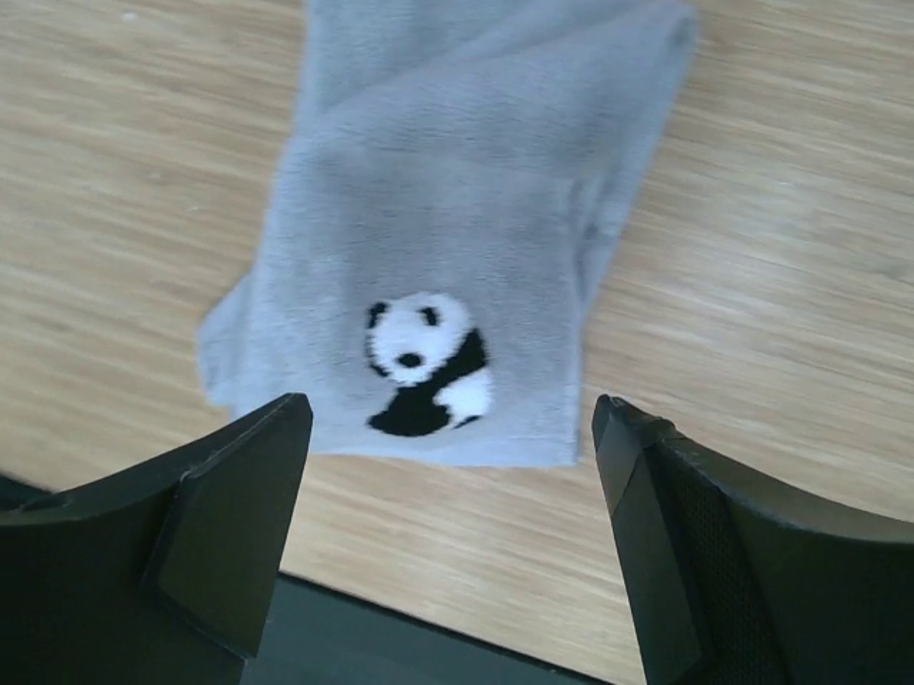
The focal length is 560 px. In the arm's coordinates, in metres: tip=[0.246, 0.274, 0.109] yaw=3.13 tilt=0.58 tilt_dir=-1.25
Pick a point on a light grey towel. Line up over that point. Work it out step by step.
Light grey towel: pixel (464, 160)
Going straight down, the gripper lands at: (489, 331)
Offset right in the picture ≈ -0.013 m
Offset up in the picture ≈ 0.062 m
Picture right, in the arm's axes = (cos(yaw), sin(yaw)) = (cos(3.13), sin(3.13)) = (-1.000, 0.012)
Picture up, in the arm's axes = (-sin(yaw), cos(yaw)) = (-0.012, -1.000)
Move = offset right × picture right + offset up × picture up = -0.013 × (-1.000, 0.012) + 0.062 × (-0.012, -1.000) = (0.012, -0.062) m
Goal = tip + move = (0.246, 0.274) + (0.012, -0.062) = (0.258, 0.212) m
Distance to move = √(0.012² + (-0.062)²) = 0.063 m
Lined up before moving (within 0.02 m)? 0.063 ≥ 0.02, so no
